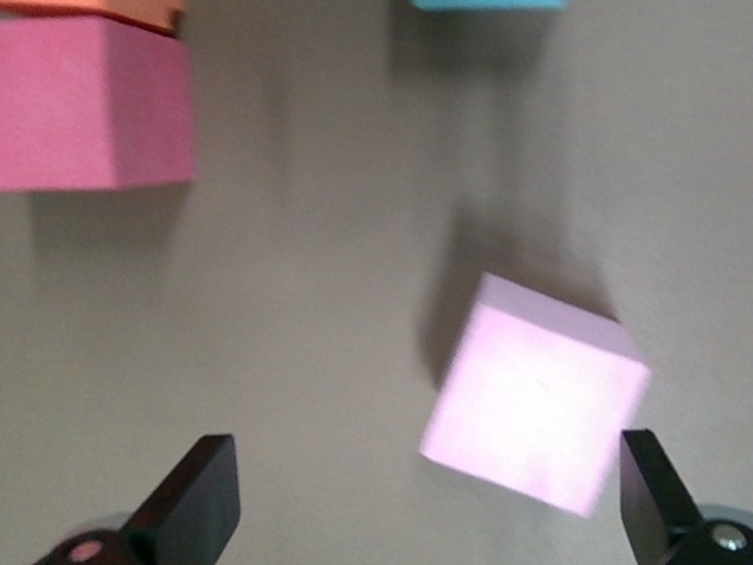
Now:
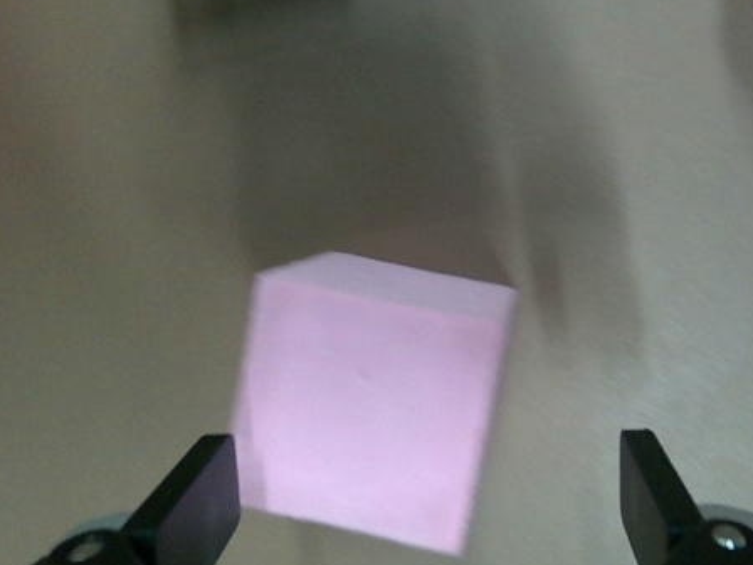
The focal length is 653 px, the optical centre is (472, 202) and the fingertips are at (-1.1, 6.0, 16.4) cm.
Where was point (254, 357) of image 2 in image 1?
[468, 361]
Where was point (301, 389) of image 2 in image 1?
[498, 388]
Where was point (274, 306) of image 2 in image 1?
[490, 329]
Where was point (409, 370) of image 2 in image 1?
[578, 388]
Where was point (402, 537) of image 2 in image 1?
[550, 499]
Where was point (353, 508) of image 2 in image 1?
[518, 475]
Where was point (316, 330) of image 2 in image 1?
[516, 350]
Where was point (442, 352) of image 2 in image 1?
[604, 379]
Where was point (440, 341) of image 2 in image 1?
[603, 372]
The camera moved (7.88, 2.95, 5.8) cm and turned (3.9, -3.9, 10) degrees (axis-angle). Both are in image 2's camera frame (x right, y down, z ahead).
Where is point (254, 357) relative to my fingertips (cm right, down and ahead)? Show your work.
Match in image 1: (468, 361)
Lens distortion: small
Corrected for the turn = (468, 361) rotated by (-3.9, 3.9, -10) degrees = (545, 404)
Disparity in x = 545 - 254 = 291 px
Pixels from centre = 545 - 472 = 73 px
Depth = (focal length × move right - pixels from centre × move ahead) / disparity = (653 × 7.88 - 73 × 5.8) / 291 = (5145.64 - 423.4) / 291 = 4722.24 / 291 = 16.2 cm
Right of the camera = (x - centre x) × depth / focal length = (254 - 472) × 16.2 / 653 = -5.4 cm
Down from the camera = (y - centre y) × depth / focal length = (357 - 202) × 16.2 / 653 = 3.8 cm
Offset = (right, down, depth) - fingertips = (-5.4, 3.8, 16.2) - (-1.1, 6.0, 16.4) = (-4.3, -2.2, -0.2) cm
Between the fingers? no
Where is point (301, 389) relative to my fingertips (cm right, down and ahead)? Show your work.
Match in image 1: (498, 388)
Lens distortion: small
Corrected for the turn = (498, 388) rotated by (-3.9, 3.9, -10) degrees = (580, 427)
Disparity in x = 580 - 301 = 279 px
Pixels from centre = 580 - 472 = 108 px
Depth = (focal length × move right - pixels from centre × move ahead) / disparity = (653 × 7.88 - 108 × 5.8) / 279 = (5145.64 - 626.4) / 279 = 4519.24 / 279 = 16.2 cm
Right of the camera = (x - centre x) × depth / focal length = (301 - 472) × 16.2 / 653 = -4.2 cm
Down from the camera = (y - centre y) × depth / focal length = (389 - 202) × 16.2 / 653 = 4.6 cm
Offset = (right, down, depth) - fingertips = (-4.2, 4.6, 16.2) - (-1.1, 6.0, 16.4) = (-3.1, -1.4, -0.2) cm
Between the fingers? maybe
